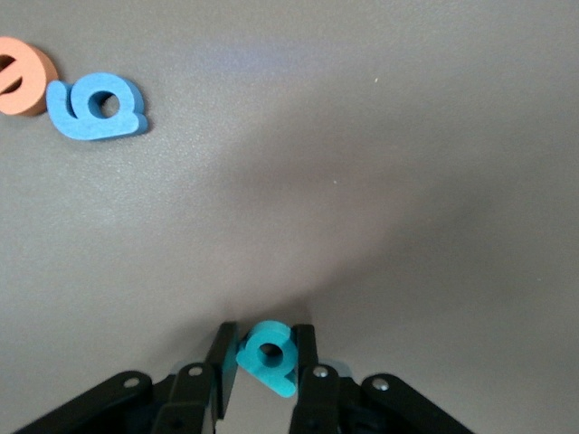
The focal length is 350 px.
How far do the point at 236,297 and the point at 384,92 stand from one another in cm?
10.7

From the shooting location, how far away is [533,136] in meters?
0.146

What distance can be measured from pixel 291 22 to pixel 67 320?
0.159 meters

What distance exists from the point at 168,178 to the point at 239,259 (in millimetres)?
45

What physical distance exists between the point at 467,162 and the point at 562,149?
0.135 ft

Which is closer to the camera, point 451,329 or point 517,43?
point 517,43

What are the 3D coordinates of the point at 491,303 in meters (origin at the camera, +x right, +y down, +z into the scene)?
(0.091, 0.039, 0.158)

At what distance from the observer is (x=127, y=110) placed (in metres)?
0.132

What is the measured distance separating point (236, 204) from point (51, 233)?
0.080 meters

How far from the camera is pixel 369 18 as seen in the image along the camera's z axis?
13.7 cm

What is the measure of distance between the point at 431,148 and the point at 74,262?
16.0cm

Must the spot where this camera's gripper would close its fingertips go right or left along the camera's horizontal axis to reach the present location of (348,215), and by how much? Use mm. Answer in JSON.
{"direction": "right", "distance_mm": 35}

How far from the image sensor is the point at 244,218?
0.489ft

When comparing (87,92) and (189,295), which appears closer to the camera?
(87,92)

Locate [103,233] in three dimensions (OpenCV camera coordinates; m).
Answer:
(-0.080, 0.007, 0.148)

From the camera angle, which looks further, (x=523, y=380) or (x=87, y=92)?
(x=523, y=380)

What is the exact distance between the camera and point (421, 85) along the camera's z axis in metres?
0.141

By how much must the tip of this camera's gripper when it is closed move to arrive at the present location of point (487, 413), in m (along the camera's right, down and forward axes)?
(0.106, 0.035, 0.004)

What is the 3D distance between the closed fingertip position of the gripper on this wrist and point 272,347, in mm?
11

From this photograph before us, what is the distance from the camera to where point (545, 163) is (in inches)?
5.83

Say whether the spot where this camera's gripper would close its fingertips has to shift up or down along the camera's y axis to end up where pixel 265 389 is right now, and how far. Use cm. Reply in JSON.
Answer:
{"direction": "down", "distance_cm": 2.0}

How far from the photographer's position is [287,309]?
6.16 inches

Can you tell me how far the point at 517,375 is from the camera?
0.542ft

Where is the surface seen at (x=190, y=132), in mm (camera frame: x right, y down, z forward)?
(-41, -35, 142)

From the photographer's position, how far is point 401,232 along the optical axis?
5.97 inches
